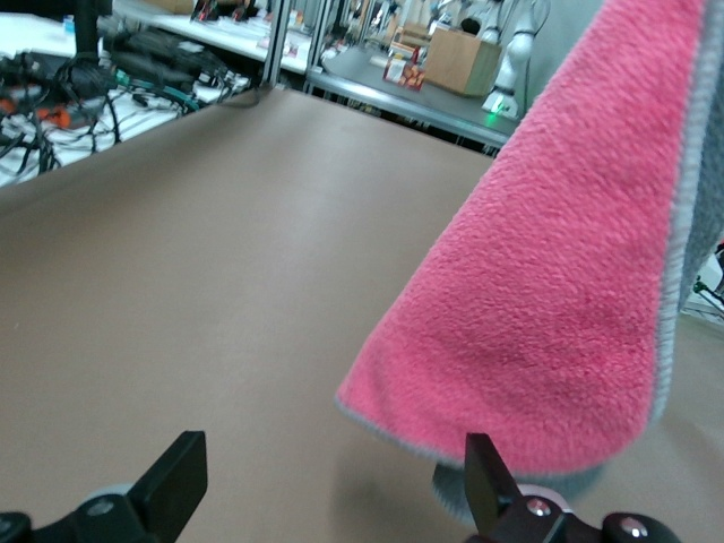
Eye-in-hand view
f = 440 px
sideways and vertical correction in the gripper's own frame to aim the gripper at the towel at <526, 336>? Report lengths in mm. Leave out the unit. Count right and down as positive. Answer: [86, -30]
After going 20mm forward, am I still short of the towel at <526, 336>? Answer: yep
